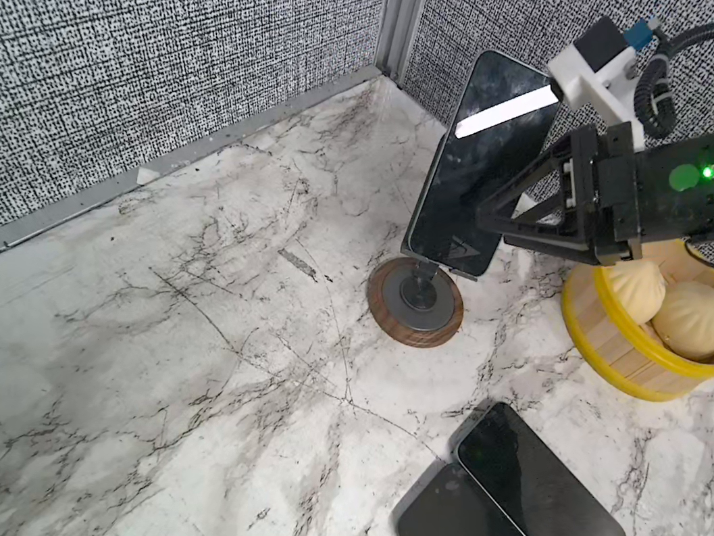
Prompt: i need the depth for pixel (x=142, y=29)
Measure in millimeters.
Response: Approx. 427 mm.

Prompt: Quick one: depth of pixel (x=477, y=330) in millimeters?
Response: Approx. 426 mm.

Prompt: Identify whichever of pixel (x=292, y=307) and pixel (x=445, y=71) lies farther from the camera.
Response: Pixel (x=445, y=71).

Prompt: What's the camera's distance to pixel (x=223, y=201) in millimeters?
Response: Approx. 455 mm.

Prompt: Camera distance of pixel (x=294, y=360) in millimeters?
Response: Approx. 373 mm.

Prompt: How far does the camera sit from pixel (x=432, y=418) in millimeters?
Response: Approx. 366 mm.

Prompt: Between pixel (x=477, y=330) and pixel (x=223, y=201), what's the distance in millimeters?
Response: Approx. 269 mm.

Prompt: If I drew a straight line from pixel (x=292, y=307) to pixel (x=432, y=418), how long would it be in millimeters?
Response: Approx. 151 mm.

